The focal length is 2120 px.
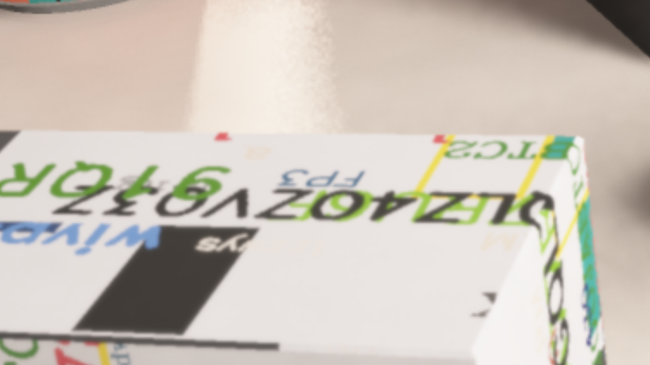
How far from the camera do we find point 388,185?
328 mm

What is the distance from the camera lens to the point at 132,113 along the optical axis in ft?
1.77

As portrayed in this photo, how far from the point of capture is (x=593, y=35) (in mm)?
542

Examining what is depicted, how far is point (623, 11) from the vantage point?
53.6 cm

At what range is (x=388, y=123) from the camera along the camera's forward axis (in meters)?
0.51

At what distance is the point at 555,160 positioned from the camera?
327 millimetres

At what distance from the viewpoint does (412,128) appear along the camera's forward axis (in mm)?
507

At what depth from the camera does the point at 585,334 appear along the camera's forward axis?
13.30 inches

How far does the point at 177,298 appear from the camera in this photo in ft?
1.00
